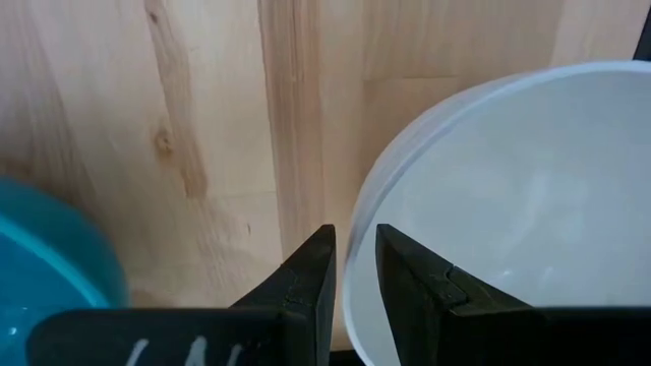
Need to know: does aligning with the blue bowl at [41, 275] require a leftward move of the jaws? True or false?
true
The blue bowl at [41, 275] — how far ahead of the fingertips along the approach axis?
1.5 inches
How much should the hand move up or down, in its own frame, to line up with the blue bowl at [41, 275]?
1.6 inches down
